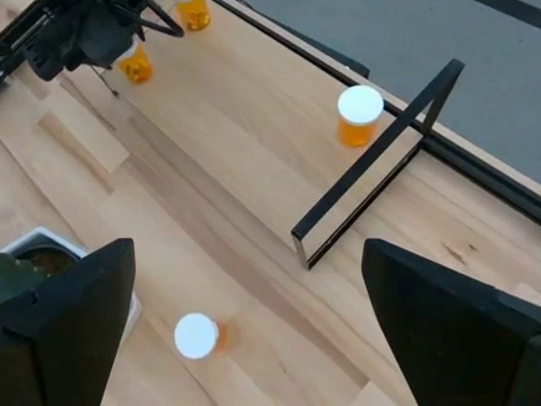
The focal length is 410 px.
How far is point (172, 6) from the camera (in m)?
0.677
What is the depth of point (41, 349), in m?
0.060
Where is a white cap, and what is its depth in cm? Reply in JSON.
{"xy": [197, 329], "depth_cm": 42.3}
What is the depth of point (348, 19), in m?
1.587
